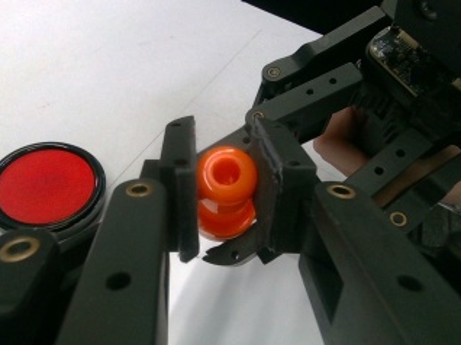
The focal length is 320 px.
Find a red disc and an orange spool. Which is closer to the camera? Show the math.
Red disc: at (44, 187), depth ≈ 18.9 cm
Orange spool: at (225, 165), depth ≈ 10.4 cm
Depths: 10.4 < 18.9
Answer: orange spool
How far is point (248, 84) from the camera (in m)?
0.319
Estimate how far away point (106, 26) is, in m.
0.331
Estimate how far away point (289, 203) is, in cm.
8.5
